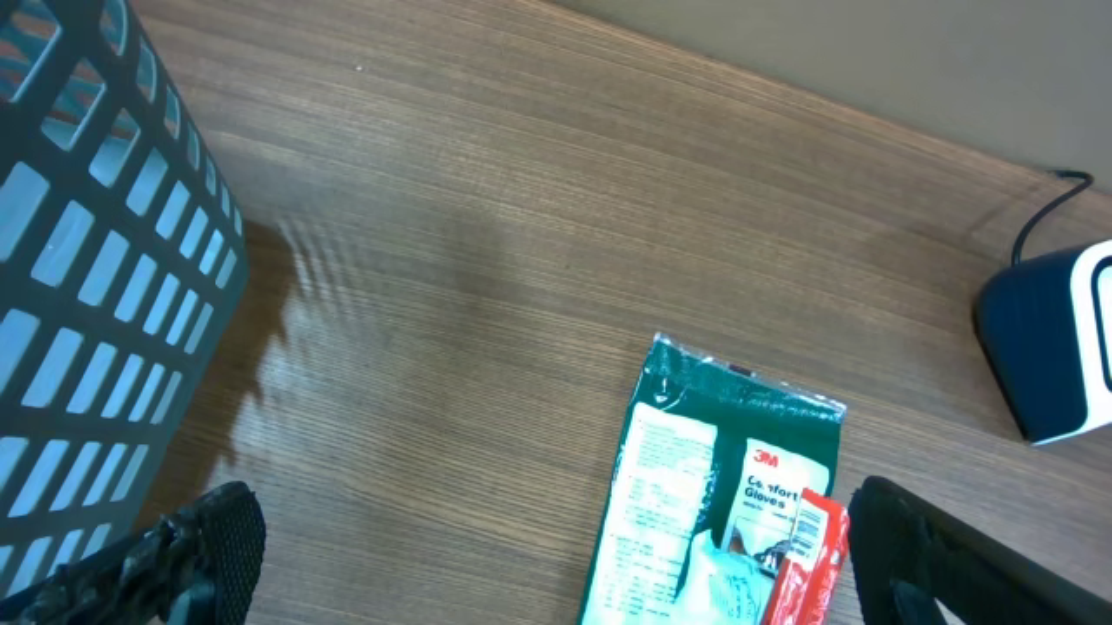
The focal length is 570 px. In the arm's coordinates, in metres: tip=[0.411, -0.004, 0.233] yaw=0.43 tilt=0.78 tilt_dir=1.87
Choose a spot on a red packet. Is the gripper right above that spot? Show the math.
Red packet: pixel (808, 570)
Going straight down, the gripper lands at: (497, 502)
Gap right in the image ~ 0.182 m
Gap up in the image ~ -0.036 m
Image right, in the arm's axes = (cos(yaw), sin(yaw)) = (cos(0.43), sin(0.43)) = (0.909, 0.417)
Image up, in the arm's axes = (-sin(yaw), cos(yaw)) = (-0.417, 0.909)
Move = gap right * image right + gap up * image up = 0.182 * (0.909, 0.417) + (-0.036) * (-0.417, 0.909) = (0.180, 0.043) m
New position = tip + move = (0.411, -0.004) + (0.180, 0.043) = (0.591, 0.039) m
Length of the move = sqrt(0.180**2 + 0.043**2) = 0.185 m
Lined up (within 0.02 m)? 0.185 >= 0.02, so no
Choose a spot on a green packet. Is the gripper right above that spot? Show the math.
Green packet: pixel (732, 436)
Going straight down, the gripper lands at: (497, 502)
Gap right in the image ~ 0.140 m
Gap up in the image ~ 0.040 m
Image right, in the arm's axes = (cos(yaw), sin(yaw)) = (cos(0.43), sin(0.43)) = (0.909, 0.417)
Image up, in the arm's axes = (-sin(yaw), cos(yaw)) = (-0.417, 0.909)
Move = gap right * image right + gap up * image up = 0.140 * (0.909, 0.417) + 0.040 * (-0.417, 0.909) = (0.111, 0.095) m
New position = tip + move = (0.411, -0.004) + (0.111, 0.095) = (0.522, 0.091) m
Length of the move = sqrt(0.111**2 + 0.095**2) = 0.146 m
Lined up (within 0.02 m)? 0.146 >= 0.02, so no
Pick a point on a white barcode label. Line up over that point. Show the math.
White barcode label: pixel (808, 532)
Going straight down, the gripper lands at: (497, 502)
Gap right in the image ~ 0.186 m
Gap up in the image ~ -0.015 m
Image right, in the arm's axes = (cos(yaw), sin(yaw)) = (cos(0.43), sin(0.43)) = (0.909, 0.417)
Image up, in the arm's axes = (-sin(yaw), cos(yaw)) = (-0.417, 0.909)
Move = gap right * image right + gap up * image up = 0.186 * (0.909, 0.417) + (-0.015) * (-0.417, 0.909) = (0.175, 0.064) m
New position = tip + move = (0.411, -0.004) + (0.175, 0.064) = (0.586, 0.060) m
Length of the move = sqrt(0.175**2 + 0.064**2) = 0.186 m
Lined up to begin with (within 0.02 m)? 0.186 >= 0.02, so no
